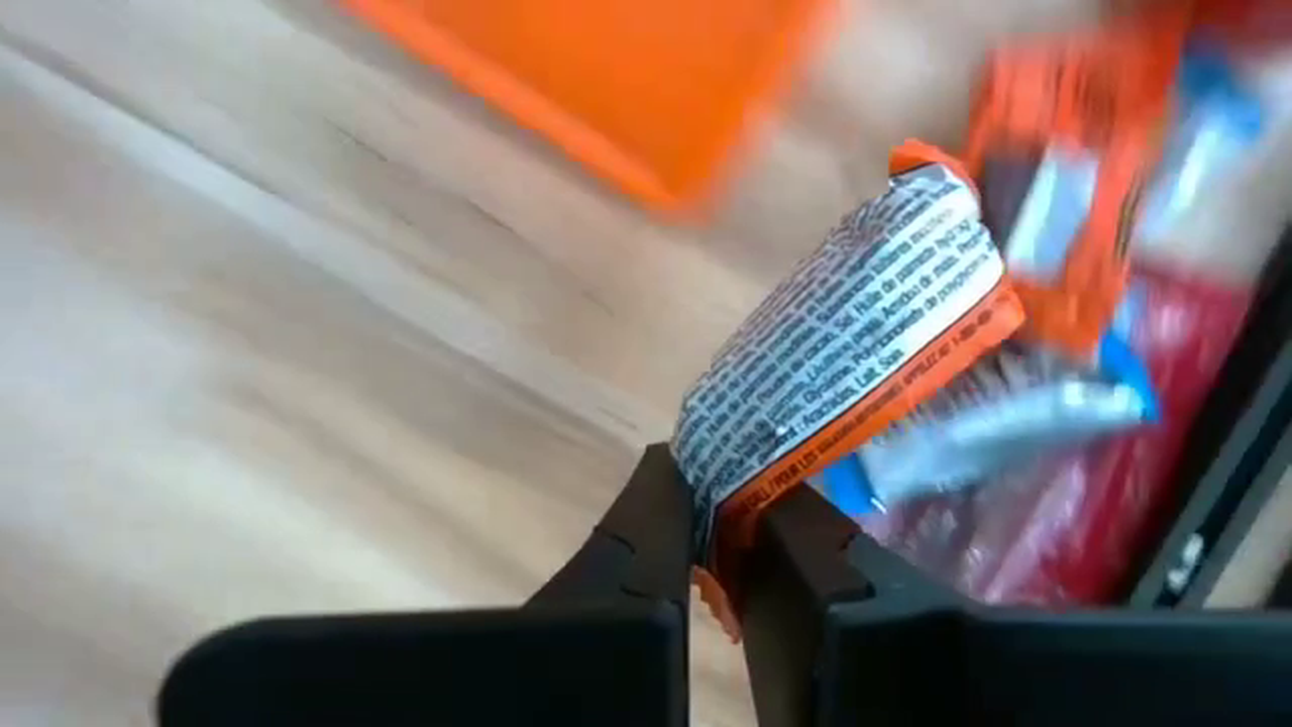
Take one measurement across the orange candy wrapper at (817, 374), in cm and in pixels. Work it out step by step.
Actual span ≈ 2.5 cm
Edge pixels: (752, 313), (879, 431)
Apparent span = √((879 − 752)² + (431 − 313)²) = 173 px
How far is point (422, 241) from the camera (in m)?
0.203
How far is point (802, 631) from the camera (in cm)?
6.4
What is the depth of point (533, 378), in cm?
20.4
